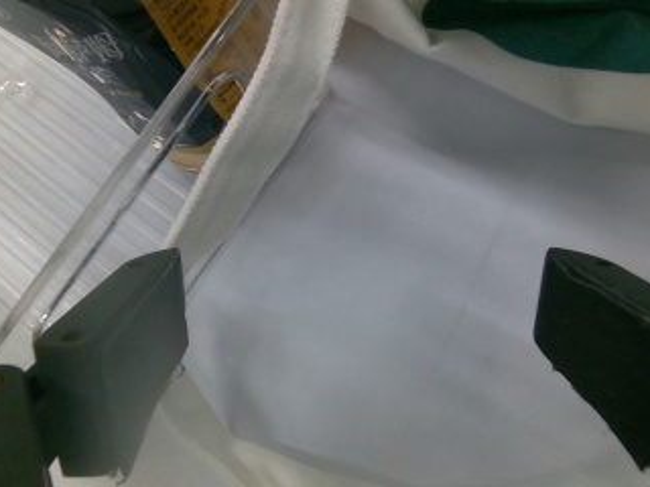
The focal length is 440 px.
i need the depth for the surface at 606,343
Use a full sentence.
The depth of the surface at 606,343 is 77 millimeters.

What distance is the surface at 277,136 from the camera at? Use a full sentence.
In this image, the depth of the surface at 277,136 is roughly 119 millimeters.

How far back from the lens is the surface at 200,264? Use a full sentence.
The scene depth at the surface at 200,264 is 173 millimeters.

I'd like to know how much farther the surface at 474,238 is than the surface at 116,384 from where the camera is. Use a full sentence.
From the viewpoint, the surface at 474,238 is farther than the surface at 116,384 by approximately 92 millimeters.

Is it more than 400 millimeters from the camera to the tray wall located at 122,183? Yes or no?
no

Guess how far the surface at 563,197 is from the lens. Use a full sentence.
By my estimate, the surface at 563,197 is 155 millimeters from the camera.

